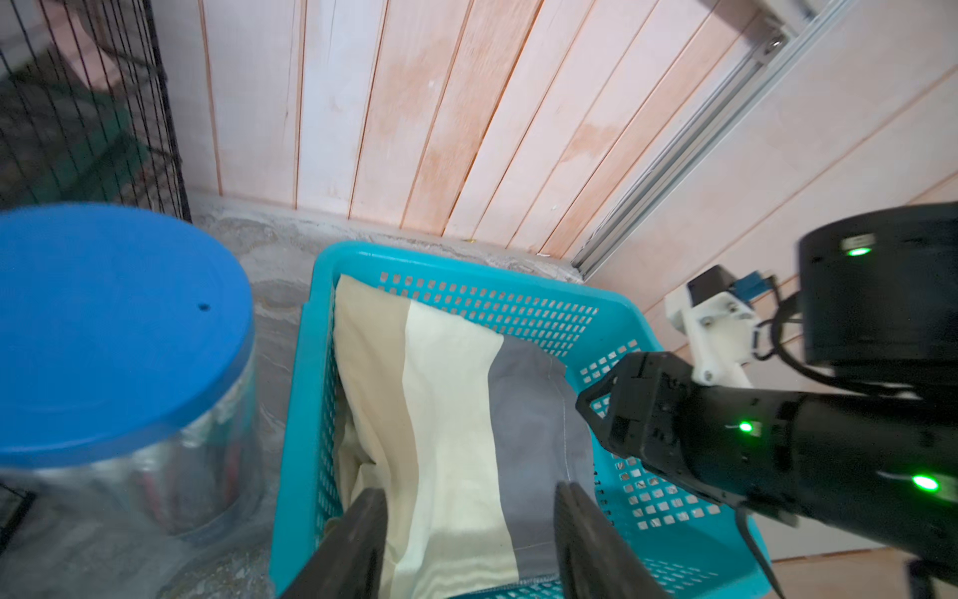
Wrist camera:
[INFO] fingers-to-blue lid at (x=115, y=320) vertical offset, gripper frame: 4.5 cm up.
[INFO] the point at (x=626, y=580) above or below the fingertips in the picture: Below.
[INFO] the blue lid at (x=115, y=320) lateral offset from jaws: 9.3 cm left.
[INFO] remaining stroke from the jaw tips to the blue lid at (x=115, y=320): 1.4 cm.
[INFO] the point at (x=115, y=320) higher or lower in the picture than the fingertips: Higher.
